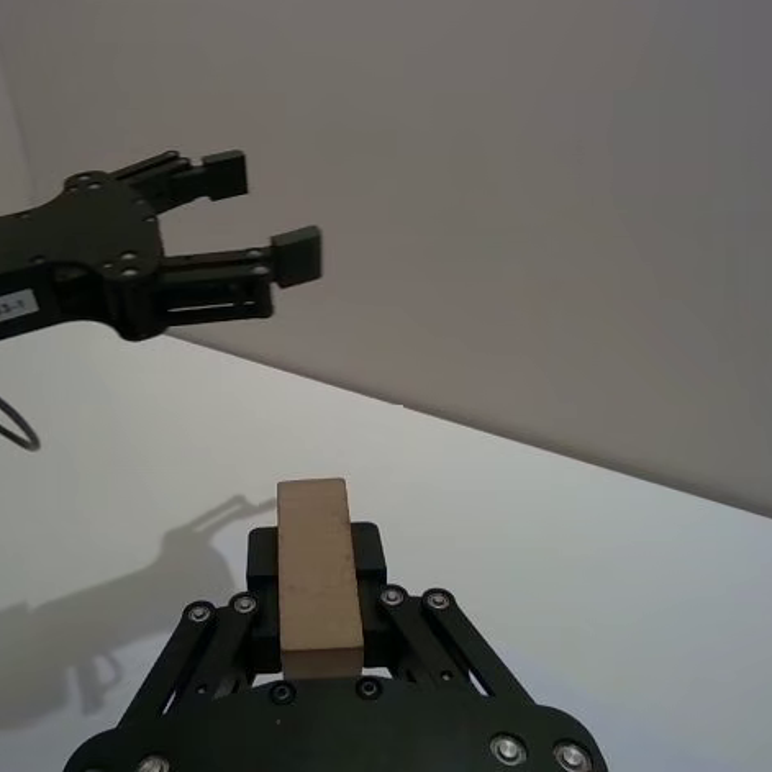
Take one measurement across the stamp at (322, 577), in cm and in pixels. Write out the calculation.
Physical size ≈ 1.7 cm
Opposite edges: (278, 580), (355, 576)
Size in pixels = √((355 − 278)² + (580 − 576)²) = 77 px
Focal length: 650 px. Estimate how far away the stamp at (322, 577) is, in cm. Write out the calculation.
Depth = focal length × physical size / size in pixels = 650 × 1.7 / 77 = 14.4 cm
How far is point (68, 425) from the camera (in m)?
0.533
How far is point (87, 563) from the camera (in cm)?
39.1
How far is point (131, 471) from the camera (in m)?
0.471
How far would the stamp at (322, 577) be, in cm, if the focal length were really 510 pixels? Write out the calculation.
Depth = focal length × physical size / size in pixels = 510 × 1.7 / 77 = 11.3 cm
